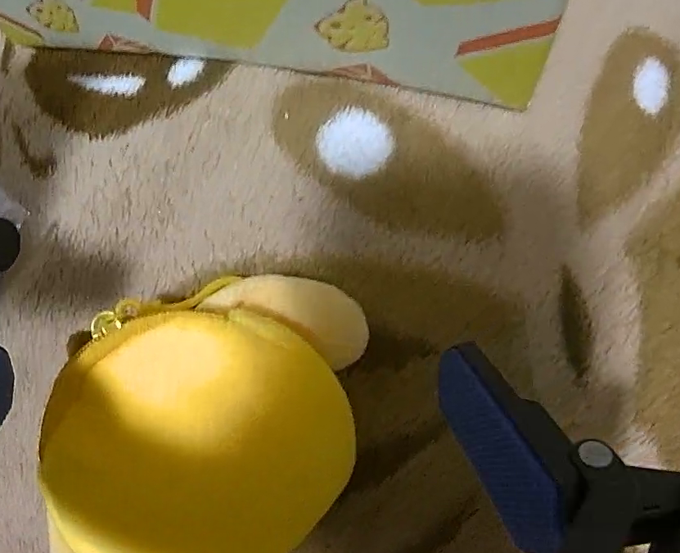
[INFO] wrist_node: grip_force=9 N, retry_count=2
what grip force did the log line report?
The log reported a grip force of 9 N.
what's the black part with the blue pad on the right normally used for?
It's a gripper finger, used for grasping and picking up objects.
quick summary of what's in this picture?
A round yellow plush pouch lies on a brown and beige patterned blanket, with a pale green patterned item at the top and gripper parts at the edges.
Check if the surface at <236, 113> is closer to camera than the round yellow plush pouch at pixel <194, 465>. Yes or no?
no
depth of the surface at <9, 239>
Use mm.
143 millimeters
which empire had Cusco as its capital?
The Inca Empire
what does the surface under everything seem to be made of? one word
Fabric
